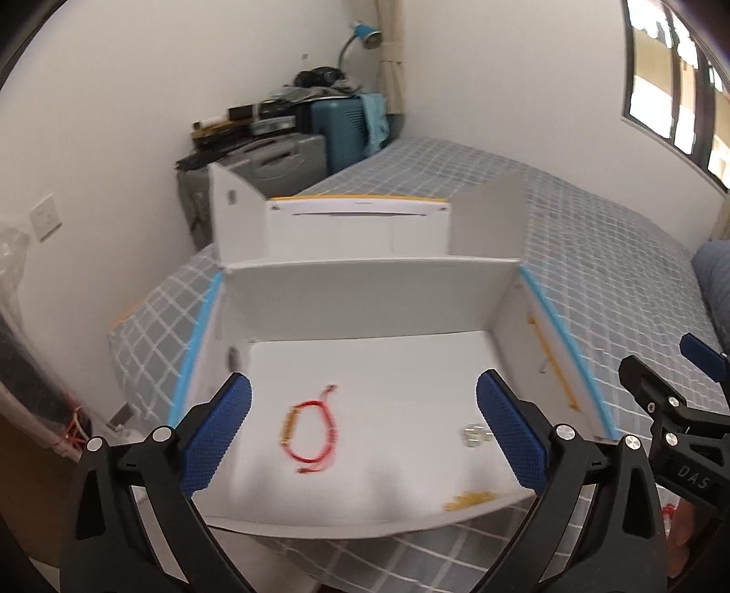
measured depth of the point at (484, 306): 331 millimeters
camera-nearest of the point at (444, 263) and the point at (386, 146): the point at (444, 263)
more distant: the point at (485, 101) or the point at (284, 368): the point at (485, 101)
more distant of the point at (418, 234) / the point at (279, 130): the point at (279, 130)
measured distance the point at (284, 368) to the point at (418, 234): 335 millimeters
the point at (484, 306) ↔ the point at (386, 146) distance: 1006 millimeters
